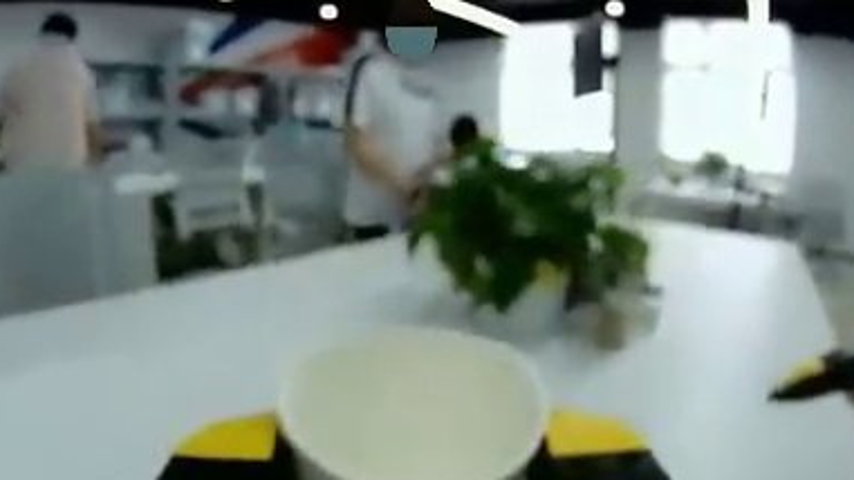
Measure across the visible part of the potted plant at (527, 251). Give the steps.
Real span ≈ 26.8 cm
Edge pixels: (513, 327), (545, 158)
Apparent span = √((545 − 513)² + (327 − 158)²) = 172 px
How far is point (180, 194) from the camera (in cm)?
255.0
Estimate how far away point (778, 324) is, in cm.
67.1
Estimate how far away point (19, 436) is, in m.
0.36
